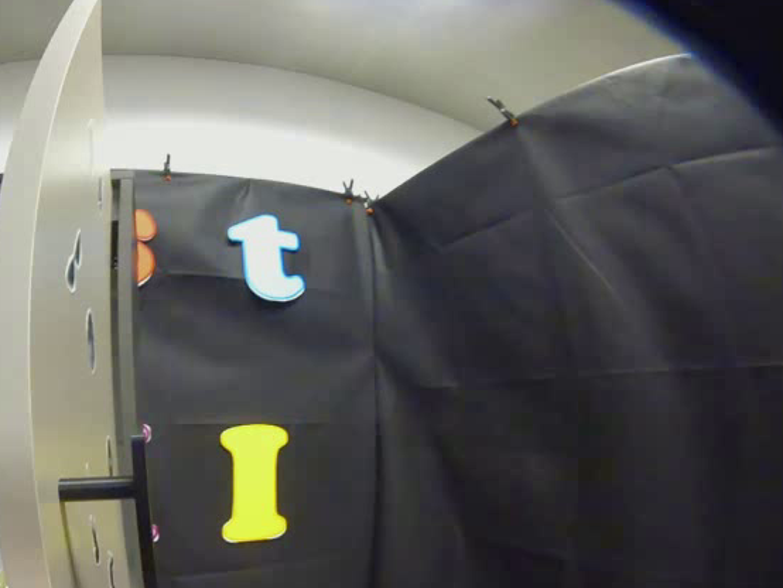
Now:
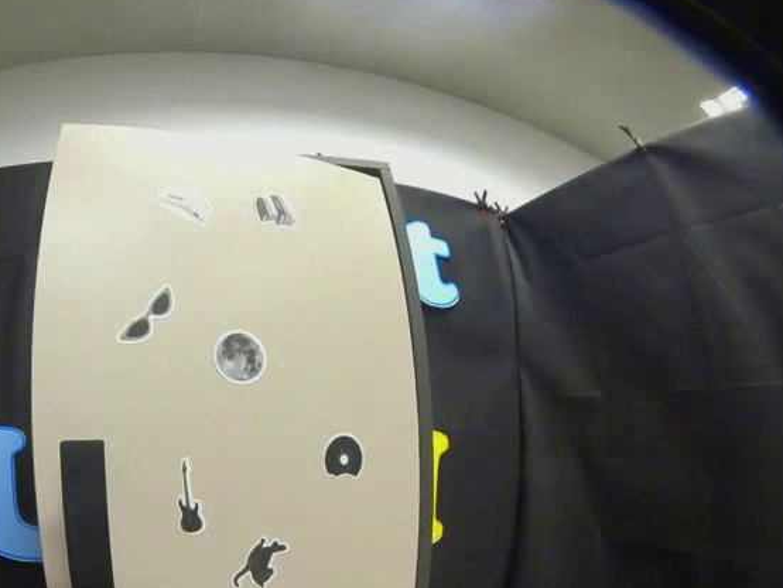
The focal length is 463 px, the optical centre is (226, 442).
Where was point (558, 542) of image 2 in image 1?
[417, 537]
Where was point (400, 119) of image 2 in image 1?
[277, 111]
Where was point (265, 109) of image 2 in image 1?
[125, 113]
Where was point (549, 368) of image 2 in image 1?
[404, 358]
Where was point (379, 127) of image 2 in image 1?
[254, 122]
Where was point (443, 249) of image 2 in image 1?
[291, 242]
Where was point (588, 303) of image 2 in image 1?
[447, 289]
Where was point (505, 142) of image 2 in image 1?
[393, 129]
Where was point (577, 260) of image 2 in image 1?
[439, 245]
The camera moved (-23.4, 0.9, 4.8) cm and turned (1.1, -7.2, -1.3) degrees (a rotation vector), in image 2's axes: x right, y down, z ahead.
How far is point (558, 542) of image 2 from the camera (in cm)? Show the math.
In image 1: (417, 537)
Lens distortion: too large to triangulate
Depth ≈ 86.7 cm
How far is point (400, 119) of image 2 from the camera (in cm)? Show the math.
In image 1: (277, 111)
Lens distortion: too large to triangulate
Depth ≈ 98.8 cm
